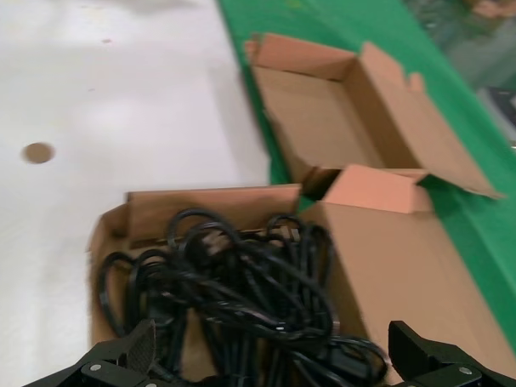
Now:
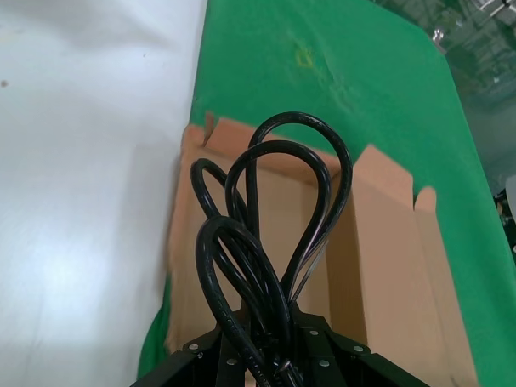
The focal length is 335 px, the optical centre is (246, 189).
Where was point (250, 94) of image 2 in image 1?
[267, 29]
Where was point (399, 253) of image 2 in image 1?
[411, 110]
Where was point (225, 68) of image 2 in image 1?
[243, 14]
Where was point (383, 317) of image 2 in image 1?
[417, 140]
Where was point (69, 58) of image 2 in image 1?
[139, 21]
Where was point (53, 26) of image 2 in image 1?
[118, 3]
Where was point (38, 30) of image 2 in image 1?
[110, 6]
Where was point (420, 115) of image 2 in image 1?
[389, 29]
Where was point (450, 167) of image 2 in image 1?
[424, 61]
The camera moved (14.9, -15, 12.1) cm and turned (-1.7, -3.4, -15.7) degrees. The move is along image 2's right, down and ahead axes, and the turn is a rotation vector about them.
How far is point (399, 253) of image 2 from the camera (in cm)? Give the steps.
In image 1: (411, 110)
Lens distortion: small
With the camera's turn undone = (411, 110) rotated by (1.7, 3.4, 15.7) degrees = (455, 149)
Disparity in y = 149 - 253 = -104 px
Pixels from centre = 149 - 189 = -40 px
Depth = (focal length · move down - pixels from centre · move ahead) / disparity = (335 · (-15) - (-40) · 12.1) / (-104) = (-5025 - (-484)) / (-104) = -4541 / (-104) = 43.7 cm
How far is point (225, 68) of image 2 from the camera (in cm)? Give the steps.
In image 1: (243, 14)
Lens distortion: small
With the camera's turn undone = (243, 14) rotated by (1.7, 3.4, 15.7) degrees = (313, 9)
Disparity in x = 313 - 225 = 88 px
Pixels from centre = 313 - 246 = 67 px
Depth = (focal length · move right - pixels from centre · move ahead) / disparity = (335 · 14.9 - 67 · 12.1) / 88 = (4991.5 - 810.7) / 88 = 4180.8 / 88 = 47.5 cm
